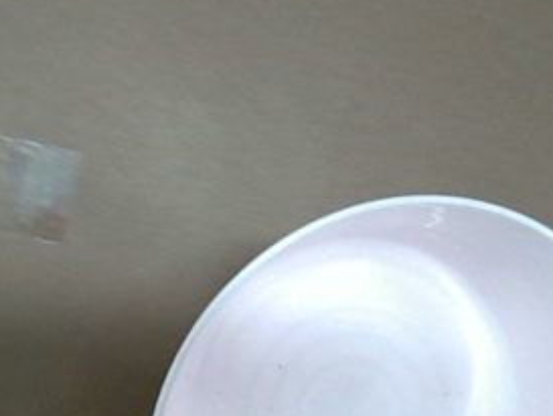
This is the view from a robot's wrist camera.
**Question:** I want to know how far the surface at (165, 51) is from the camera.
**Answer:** 9.6 inches

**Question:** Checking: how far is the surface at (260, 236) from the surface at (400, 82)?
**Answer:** 2.6 inches

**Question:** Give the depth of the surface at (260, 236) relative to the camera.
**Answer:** 9.7 inches

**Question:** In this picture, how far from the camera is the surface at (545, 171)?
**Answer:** 10.3 inches

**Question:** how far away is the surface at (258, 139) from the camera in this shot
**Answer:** 9.8 inches

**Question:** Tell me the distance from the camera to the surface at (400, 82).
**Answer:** 10.0 inches

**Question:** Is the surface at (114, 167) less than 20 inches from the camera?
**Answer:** yes

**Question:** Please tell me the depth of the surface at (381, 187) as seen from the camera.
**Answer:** 10.0 inches

